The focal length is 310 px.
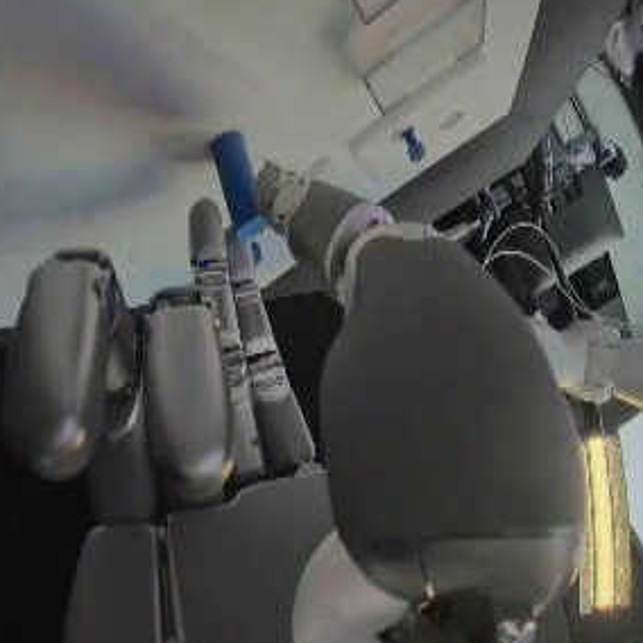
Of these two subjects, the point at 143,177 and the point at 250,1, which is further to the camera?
the point at 143,177

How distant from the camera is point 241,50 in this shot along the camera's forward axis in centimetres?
9.8

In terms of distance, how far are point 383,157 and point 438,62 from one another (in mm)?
108

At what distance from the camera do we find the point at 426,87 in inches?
6.64

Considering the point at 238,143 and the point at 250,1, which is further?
the point at 238,143

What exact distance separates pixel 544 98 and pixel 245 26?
0.41 m

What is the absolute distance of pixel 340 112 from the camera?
164 millimetres

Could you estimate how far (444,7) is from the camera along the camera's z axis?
0.10 m

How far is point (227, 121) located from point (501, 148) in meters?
0.46

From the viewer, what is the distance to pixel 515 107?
0.28 meters

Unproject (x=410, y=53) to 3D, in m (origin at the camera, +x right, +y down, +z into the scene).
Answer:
(0.043, -0.101, 0.117)

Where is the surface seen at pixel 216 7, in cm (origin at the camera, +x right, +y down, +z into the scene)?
(-3.6, -8.5, 7.7)

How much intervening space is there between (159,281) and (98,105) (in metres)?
0.18

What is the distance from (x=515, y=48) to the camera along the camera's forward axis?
0.544 feet

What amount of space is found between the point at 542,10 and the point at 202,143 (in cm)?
23.9

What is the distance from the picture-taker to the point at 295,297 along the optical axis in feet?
2.53

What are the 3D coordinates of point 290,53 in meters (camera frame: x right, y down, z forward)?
(-0.013, -0.093, 0.110)

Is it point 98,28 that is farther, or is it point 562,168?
point 562,168

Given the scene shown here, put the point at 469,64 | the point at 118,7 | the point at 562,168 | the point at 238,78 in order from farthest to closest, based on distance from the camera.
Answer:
the point at 562,168, the point at 469,64, the point at 238,78, the point at 118,7

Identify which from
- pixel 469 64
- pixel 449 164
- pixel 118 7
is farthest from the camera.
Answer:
pixel 449 164

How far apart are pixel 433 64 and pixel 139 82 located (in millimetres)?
140

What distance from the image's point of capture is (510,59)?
17.9 centimetres

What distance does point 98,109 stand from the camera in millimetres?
84
